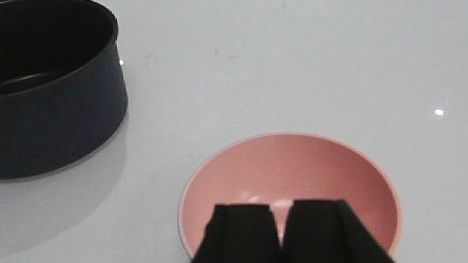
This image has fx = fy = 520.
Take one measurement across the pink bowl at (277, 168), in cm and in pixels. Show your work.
True span ≈ 13.2 cm
Edge pixels: (183, 195), (395, 191)
Span in pixels = √((395 − 183)² + (195 − 191)²) = 212 px
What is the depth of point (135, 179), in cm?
41.3
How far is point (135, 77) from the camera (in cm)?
52.8
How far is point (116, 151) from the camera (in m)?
0.439
